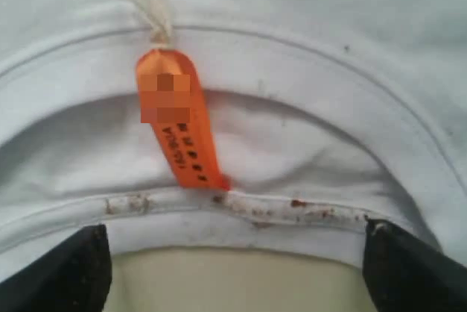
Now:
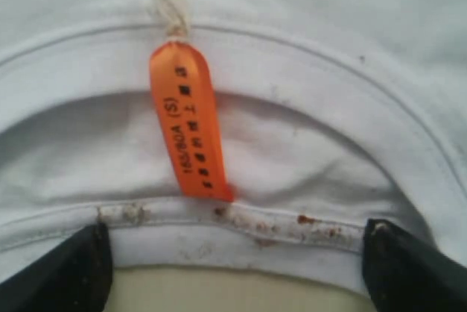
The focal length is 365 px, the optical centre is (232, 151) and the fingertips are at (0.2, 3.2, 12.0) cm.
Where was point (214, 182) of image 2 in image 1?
[209, 175]
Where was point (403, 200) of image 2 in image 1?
[392, 181]
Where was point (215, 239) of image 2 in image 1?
[216, 223]
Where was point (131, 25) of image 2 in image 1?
[118, 30]
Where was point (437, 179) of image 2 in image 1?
[425, 160]
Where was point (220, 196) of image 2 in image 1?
[216, 186]
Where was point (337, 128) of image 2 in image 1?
[324, 118]
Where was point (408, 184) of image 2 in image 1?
[396, 167]
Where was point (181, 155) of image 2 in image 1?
[174, 153]
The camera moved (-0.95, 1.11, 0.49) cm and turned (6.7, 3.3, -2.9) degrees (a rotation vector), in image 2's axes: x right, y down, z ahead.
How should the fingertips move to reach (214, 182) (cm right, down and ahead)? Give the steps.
In image 1: (209, 175)
Lens distortion: small
Without the rotation = (209, 175) rotated by (-6.7, -3.3, 2.9) degrees = (185, 217)
Disparity in y = 217 - 182 = 35 px
Pixels from centre = 217 - 151 = 66 px
Depth = (focal length * move down - pixels from centre * move ahead) / disparity = (365 * 1.11 - 66 * 0.49) / 35 = (405.15 - 32.34) / 35 = 372.81 / 35 = 10.7 cm
Right of the camera = (x - centre x) * depth / focal length = (214 - 232) * 10.7 / 365 = -0.5 cm
Down from the camera = (y - centre y) * depth / focal length = (182 - 151) * 10.7 / 365 = 0.9 cm
Offset = (right, down, depth) - fingertips = (-0.5, 0.9, 10.7) - (0.2, 3.2, 12.0) = (-0.7, -2.3, -1.3) cm
Between the fingers? no
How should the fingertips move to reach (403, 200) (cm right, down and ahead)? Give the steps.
In image 1: (392, 181)
Lens distortion: small
Without the rotation = (392, 181) rotated by (-6.7, -3.3, 2.9) degrees = (367, 231)
Disparity in x = 367 - 403 = -36 px
Pixels from centre = 367 - 232 = 135 px
Depth = (focal length * move right - pixels from centre * move ahead) / disparity = (365 * (-0.95) - 135 * 0.49) / (-36) = (-346.75 - 66.15) / (-36) = -412.9 / (-36) = 11.5 cm
Right of the camera = (x - centre x) * depth / focal length = (403 - 232) * 11.5 / 365 = 5.4 cm
Down from the camera = (y - centre y) * depth / focal length = (200 - 151) * 11.5 / 365 = 1.5 cm
Offset = (right, down, depth) - fingertips = (5.4, 1.5, 11.5) - (0.2, 3.2, 12.0) = (5.2, -1.7, -0.5) cm
Between the fingers? no
